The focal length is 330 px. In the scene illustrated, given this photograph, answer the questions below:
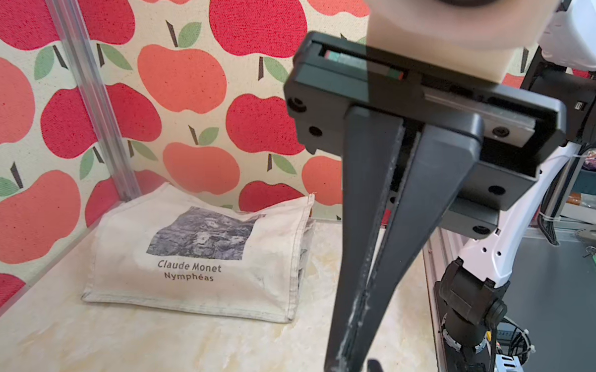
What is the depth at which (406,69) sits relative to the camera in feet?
0.374

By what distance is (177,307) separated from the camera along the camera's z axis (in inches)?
23.75

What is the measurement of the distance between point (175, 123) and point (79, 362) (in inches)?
18.11

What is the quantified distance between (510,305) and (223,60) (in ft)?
2.319

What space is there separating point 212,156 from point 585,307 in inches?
32.59

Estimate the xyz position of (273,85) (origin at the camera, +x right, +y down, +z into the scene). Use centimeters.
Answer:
(-4.4, -19.5, 70.9)

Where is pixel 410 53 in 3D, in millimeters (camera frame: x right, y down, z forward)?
(41, -45, 114)

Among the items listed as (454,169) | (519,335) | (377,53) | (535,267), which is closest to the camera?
(454,169)

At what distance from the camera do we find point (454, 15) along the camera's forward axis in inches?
2.41

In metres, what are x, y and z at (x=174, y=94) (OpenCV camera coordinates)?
(-0.257, -0.186, 0.776)

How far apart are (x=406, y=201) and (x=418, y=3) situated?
56 millimetres

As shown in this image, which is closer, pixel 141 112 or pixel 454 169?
pixel 454 169

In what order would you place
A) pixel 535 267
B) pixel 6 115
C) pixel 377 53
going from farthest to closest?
1. pixel 6 115
2. pixel 535 267
3. pixel 377 53

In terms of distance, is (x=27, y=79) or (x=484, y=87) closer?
(x=484, y=87)

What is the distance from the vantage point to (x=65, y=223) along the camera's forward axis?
2.575 feet

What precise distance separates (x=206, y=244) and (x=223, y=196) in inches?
11.35

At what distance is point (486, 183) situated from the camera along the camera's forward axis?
12.5 centimetres

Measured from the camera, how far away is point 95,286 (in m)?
0.636

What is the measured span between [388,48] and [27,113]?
78.0cm

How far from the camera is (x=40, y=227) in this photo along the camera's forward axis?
738 mm

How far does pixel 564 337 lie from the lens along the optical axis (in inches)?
19.28

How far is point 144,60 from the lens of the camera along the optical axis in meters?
0.754

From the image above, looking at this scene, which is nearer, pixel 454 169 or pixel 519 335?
pixel 454 169
